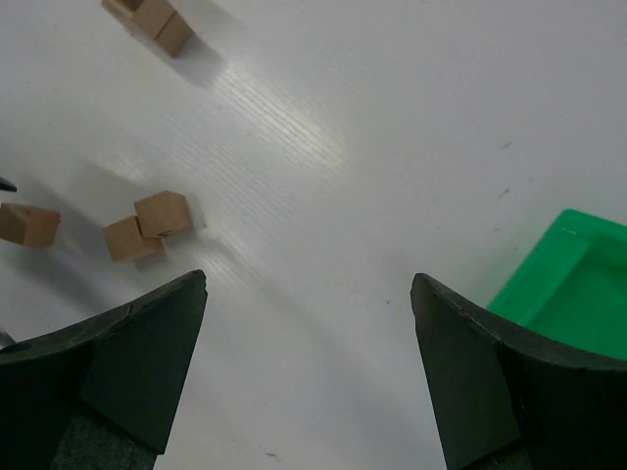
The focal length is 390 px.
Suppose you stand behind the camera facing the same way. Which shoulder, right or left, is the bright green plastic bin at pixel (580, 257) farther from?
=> left
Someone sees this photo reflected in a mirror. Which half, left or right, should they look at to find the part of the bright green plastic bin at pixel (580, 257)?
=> left
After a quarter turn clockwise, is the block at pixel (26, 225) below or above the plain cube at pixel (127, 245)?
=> above
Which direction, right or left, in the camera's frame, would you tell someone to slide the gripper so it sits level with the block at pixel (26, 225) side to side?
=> left
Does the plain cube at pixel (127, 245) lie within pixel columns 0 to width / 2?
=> yes
